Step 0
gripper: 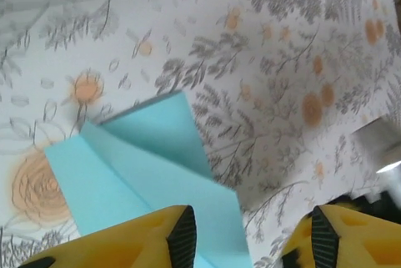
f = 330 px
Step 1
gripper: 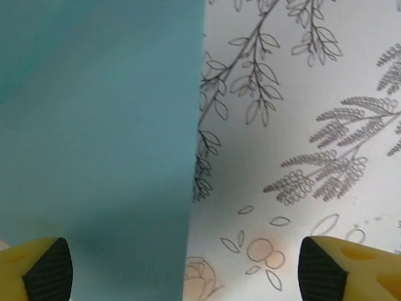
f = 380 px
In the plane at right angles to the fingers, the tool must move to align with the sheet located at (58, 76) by four centimetres to the left and three centimetres up.
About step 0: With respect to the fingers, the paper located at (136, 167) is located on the left.
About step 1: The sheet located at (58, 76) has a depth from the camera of twelve centimetres.
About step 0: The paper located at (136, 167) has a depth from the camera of twenty-one centimetres.
